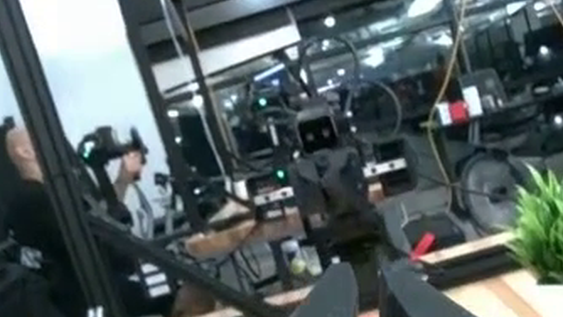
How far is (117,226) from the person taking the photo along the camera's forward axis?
75.8 centimetres

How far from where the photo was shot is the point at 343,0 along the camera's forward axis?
14.460ft

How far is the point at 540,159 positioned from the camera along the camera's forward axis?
4.018 meters

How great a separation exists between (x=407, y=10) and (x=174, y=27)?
5.966 ft

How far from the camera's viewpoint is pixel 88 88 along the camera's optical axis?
2.747 metres

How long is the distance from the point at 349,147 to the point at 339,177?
1.66 inches

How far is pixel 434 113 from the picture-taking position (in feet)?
12.287

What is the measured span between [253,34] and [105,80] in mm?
1894

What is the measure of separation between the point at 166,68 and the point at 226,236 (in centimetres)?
243.5

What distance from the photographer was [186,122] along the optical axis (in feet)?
11.791

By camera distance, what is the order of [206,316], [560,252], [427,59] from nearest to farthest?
[560,252], [206,316], [427,59]

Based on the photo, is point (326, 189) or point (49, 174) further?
point (49, 174)

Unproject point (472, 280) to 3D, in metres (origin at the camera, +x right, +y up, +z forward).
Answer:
(0.261, -0.166, 0.717)

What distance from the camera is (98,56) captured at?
108.36 inches

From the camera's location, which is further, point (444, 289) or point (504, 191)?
point (504, 191)

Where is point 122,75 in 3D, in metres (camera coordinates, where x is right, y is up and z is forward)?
(-0.753, 0.394, 2.723)

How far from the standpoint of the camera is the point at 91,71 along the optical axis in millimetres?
2753

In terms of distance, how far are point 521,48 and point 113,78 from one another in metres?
3.144

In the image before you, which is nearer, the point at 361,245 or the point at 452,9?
the point at 361,245

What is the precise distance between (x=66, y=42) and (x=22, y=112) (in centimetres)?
218.3

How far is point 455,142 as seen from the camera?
3.687 metres

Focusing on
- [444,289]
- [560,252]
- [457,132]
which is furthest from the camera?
[457,132]

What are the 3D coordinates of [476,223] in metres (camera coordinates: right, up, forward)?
(1.215, -0.402, 3.301)
